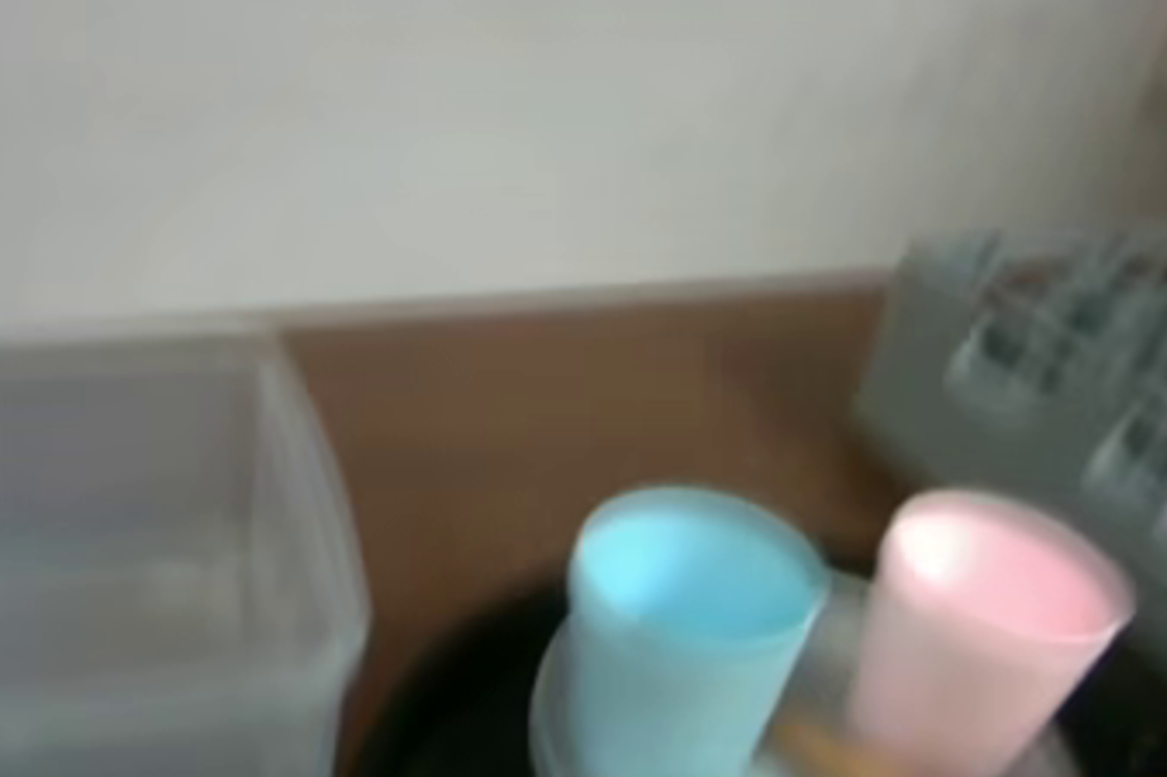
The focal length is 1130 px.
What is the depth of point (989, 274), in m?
0.632
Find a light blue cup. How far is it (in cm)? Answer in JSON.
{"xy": [692, 571], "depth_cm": 38.1}
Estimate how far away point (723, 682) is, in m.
0.325
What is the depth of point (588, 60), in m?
0.656
